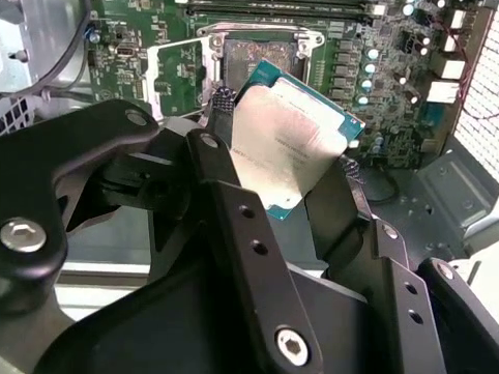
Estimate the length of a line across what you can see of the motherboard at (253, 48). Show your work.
True size ≈ 27.8 cm
Edges: (90, 48), (432, 48)
Size in pixels = 432 − 90 = 342 px
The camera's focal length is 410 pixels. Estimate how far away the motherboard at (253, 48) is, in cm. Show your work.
Depth = focal length × true size / size in pixels = 410 × 27.8 / 342 = 33.3 cm
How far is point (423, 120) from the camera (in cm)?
37.0
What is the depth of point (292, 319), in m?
0.068
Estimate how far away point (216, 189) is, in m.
0.090
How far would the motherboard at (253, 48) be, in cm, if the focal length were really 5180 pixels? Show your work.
Depth = focal length × true size / size in pixels = 5180 × 27.8 / 342 = 421.1 cm
